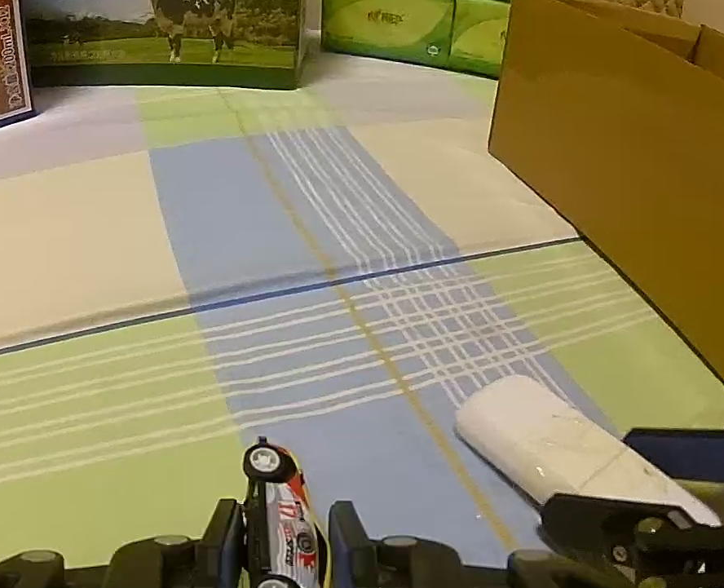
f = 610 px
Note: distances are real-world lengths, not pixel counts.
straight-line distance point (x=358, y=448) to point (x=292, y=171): 21.4 cm
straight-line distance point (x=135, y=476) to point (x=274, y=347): 8.3 cm
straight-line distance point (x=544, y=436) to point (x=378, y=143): 27.7 cm
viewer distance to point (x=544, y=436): 20.8 cm
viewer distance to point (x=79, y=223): 31.3 cm
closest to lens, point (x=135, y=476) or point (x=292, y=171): point (x=135, y=476)
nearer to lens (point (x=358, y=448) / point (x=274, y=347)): point (x=358, y=448)
